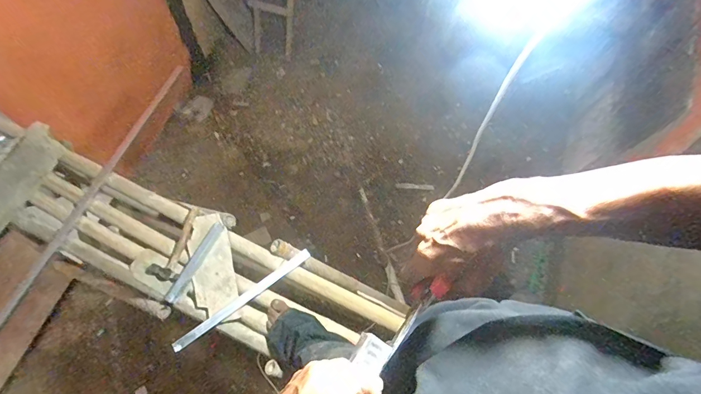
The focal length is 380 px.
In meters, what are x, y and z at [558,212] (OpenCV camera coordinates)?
(0.177, 0.013, 0.323)

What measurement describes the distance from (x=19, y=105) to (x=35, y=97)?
0.281 ft

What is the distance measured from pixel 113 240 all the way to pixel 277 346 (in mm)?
677

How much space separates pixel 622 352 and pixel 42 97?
2.850m

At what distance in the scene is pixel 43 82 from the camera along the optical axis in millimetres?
2194

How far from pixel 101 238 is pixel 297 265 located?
2.235 feet

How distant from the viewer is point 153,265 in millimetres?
1251

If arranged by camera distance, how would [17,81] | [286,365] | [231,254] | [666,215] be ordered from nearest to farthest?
1. [666,215]
2. [286,365]
3. [231,254]
4. [17,81]

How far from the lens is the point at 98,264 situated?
1271 millimetres

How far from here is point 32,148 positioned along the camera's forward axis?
133.5 cm

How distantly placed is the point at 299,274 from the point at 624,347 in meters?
1.042

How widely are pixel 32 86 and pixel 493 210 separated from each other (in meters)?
2.764

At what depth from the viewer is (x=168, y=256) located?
4.178 ft

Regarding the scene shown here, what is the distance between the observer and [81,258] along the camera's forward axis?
1269 mm

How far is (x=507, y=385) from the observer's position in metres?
0.294

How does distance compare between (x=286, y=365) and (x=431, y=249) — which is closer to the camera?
(x=431, y=249)

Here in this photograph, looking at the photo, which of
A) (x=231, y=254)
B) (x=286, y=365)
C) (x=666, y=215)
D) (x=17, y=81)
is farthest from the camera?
(x=17, y=81)

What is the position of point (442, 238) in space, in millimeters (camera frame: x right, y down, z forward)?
(88, 40, 361)

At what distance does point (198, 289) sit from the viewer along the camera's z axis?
1.227 meters

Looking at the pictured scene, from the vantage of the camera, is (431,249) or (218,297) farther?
(218,297)

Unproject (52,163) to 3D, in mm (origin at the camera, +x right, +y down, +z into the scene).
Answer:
(-1073, -121, 1361)

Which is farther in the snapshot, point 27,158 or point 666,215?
point 27,158

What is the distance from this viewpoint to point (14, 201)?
4.392 ft
